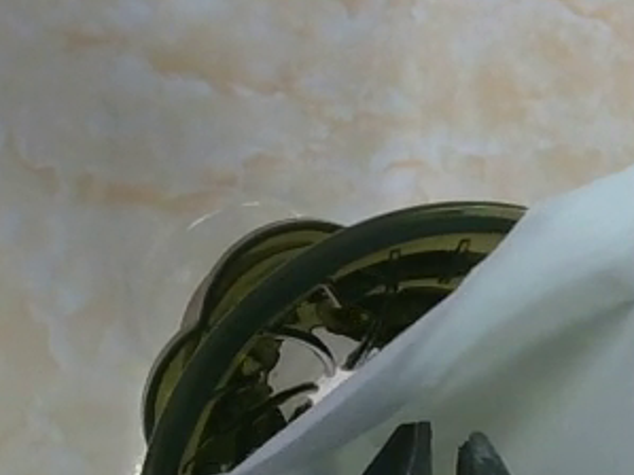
<question>Would you say the spot at <39, 168> sits under 660 mm away from the camera?</question>
<answer>yep</answer>
<question>Would you say the spot at <611, 312> sits under 60 mm away from the camera?</question>
<answer>nope</answer>
<question>Would you say the spot at <518, 450> sits under 80 mm away from the camera?</question>
<answer>nope</answer>
<question>Would you say the spot at <160, 109> sits under 700 mm away from the camera?</question>
<answer>yep</answer>
<question>Would you say the spot at <539, 397> sits under 300 mm away from the camera?</question>
<answer>yep</answer>
<question>Would you say the spot at <450, 168> sits under 250 mm away from the camera?</question>
<answer>nope</answer>
<question>In this picture, how far from the camera is the spot at <492, 429>? Use mm. Number only.</question>
<answer>146</answer>
<question>Q: distance between the spot at <539, 397> and the spot at <492, 429>? Use mm. Number only.</question>
<answer>10</answer>
